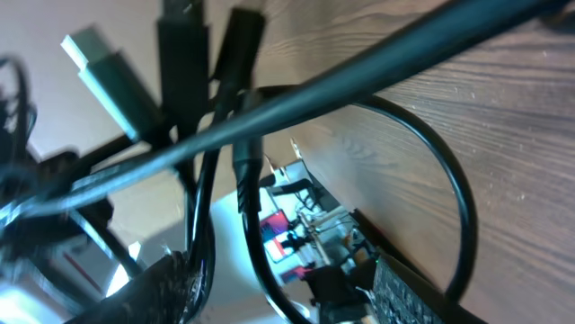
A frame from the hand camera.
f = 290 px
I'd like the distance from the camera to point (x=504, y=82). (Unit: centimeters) 14.9 centimeters.
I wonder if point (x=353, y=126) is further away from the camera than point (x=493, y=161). Yes.
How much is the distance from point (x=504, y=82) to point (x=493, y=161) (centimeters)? 5.5 centimeters.
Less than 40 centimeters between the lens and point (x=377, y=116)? Yes.
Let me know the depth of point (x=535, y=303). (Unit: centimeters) 20.8 centimeters.
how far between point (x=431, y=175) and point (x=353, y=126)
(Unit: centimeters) 13.7 centimeters.
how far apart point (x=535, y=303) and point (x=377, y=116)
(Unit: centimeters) 19.2 centimeters.
